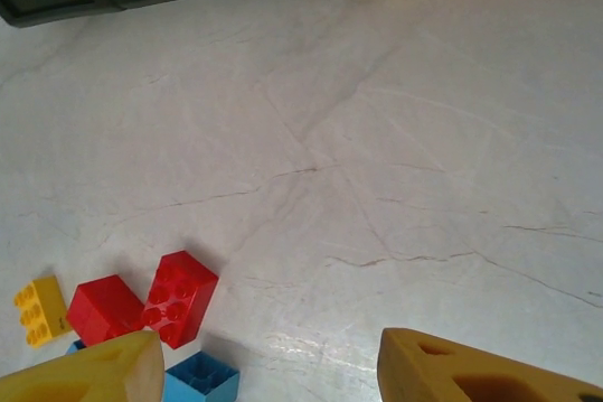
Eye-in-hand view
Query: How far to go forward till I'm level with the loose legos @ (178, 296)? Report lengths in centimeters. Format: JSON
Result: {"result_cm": 13.0}
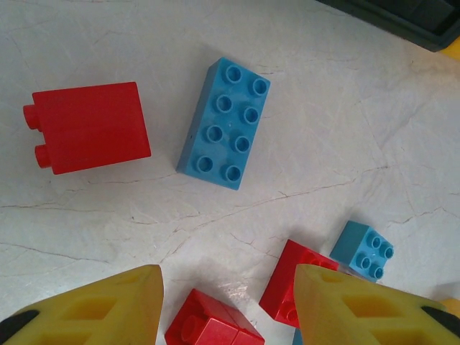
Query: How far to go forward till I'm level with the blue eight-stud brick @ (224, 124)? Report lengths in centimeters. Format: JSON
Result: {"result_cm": 7.5}
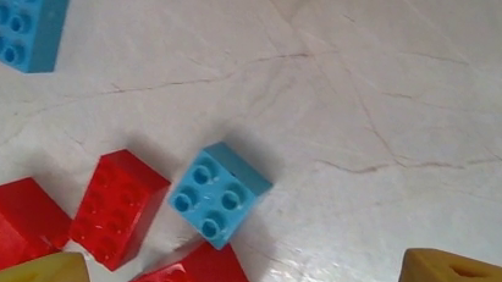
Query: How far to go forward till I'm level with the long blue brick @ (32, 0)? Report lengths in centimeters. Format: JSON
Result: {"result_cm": 16.3}
